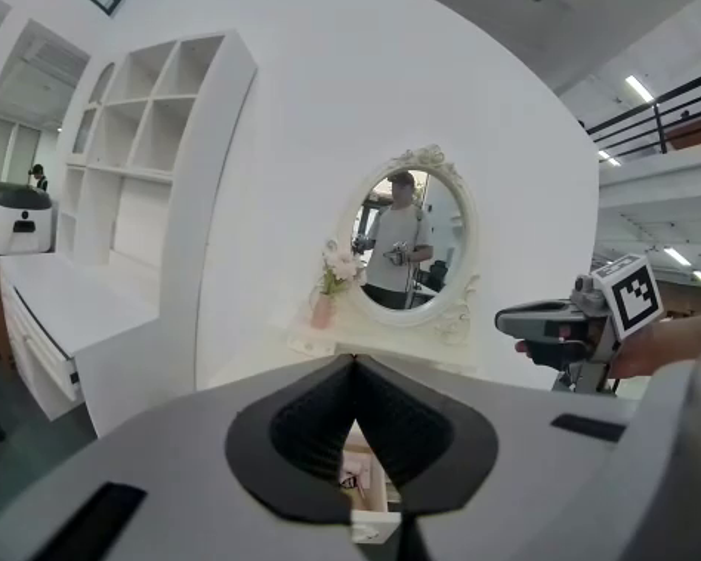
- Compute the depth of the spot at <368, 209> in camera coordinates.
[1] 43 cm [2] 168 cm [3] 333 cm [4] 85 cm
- [4] 85 cm
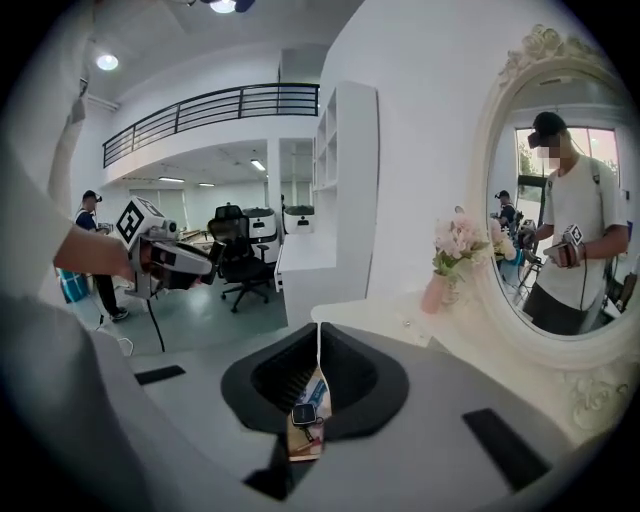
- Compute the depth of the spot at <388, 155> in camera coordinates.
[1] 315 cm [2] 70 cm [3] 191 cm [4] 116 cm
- [2] 70 cm
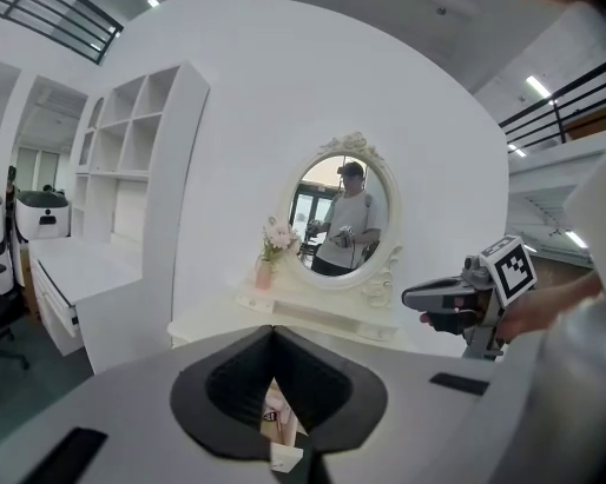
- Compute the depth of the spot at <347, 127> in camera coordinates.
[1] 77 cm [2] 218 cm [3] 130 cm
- [1] 77 cm
